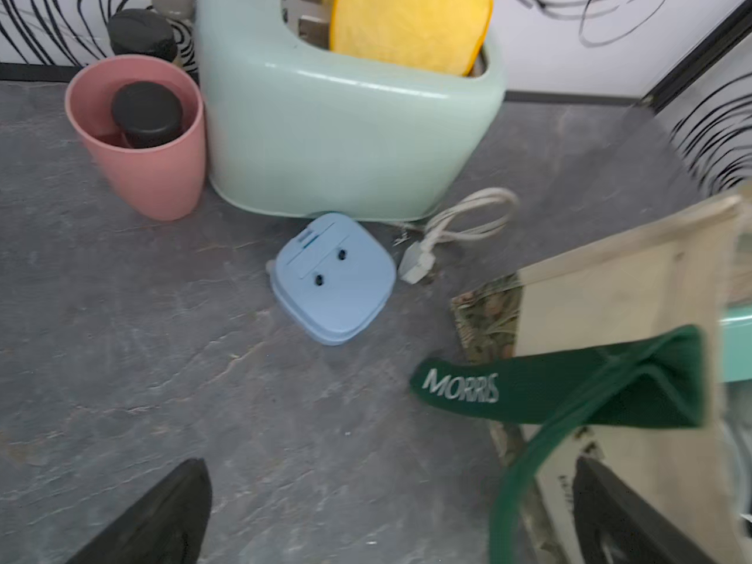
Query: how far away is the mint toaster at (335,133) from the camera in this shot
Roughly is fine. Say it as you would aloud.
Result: two hundred seventy-seven millimetres
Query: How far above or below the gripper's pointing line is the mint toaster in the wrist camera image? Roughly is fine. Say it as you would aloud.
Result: thirty-two millimetres up
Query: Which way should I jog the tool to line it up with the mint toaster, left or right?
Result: left
